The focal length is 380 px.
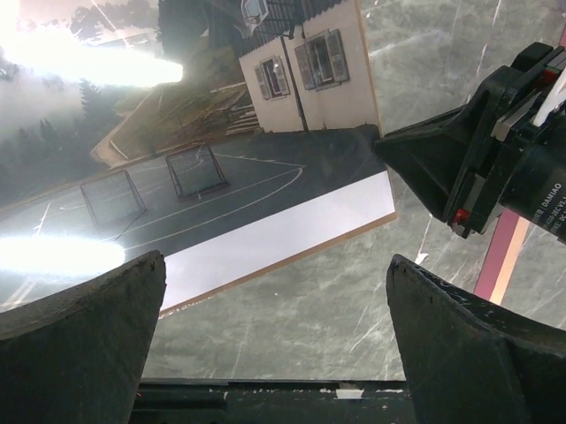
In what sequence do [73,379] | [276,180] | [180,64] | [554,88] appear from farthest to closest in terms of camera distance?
[276,180], [180,64], [554,88], [73,379]

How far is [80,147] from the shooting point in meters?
0.24

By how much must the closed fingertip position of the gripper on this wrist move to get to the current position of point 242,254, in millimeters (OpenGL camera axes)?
(-27, -14, -139)

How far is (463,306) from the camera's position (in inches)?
3.61

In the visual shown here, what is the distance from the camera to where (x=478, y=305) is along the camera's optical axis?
0.303ft

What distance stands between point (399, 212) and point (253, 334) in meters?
0.16

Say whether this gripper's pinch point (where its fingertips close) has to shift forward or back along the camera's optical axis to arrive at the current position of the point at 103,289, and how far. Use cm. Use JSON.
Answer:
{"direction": "back", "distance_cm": 4.8}

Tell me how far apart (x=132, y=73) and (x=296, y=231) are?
157 millimetres

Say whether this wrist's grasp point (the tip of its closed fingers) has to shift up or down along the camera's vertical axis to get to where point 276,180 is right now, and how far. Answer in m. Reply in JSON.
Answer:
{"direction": "up", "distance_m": 0.041}

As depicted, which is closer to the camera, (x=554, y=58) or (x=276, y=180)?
(x=554, y=58)

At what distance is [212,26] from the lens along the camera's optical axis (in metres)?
0.24

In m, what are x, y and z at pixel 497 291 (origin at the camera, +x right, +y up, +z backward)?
(0.203, -0.076, -0.354)

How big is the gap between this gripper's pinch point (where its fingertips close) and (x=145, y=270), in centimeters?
4.8

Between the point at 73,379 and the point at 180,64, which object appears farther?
the point at 180,64

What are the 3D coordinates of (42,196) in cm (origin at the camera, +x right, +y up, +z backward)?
(-15.1, 1.0, -24.1)

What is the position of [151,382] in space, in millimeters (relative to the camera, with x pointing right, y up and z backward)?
(-103, -134, -300)

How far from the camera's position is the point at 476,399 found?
7.6cm

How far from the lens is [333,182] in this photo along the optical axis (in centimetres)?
29.6

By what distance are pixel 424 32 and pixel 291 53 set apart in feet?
0.36

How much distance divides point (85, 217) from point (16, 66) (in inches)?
3.75

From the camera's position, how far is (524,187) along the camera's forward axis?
194 millimetres

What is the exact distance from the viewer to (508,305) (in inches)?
15.46

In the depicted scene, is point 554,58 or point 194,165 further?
point 194,165

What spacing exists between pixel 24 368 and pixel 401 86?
0.29 m

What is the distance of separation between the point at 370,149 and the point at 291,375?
208mm

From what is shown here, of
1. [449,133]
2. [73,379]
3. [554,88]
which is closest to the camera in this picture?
[73,379]

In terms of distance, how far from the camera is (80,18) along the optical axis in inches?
8.74
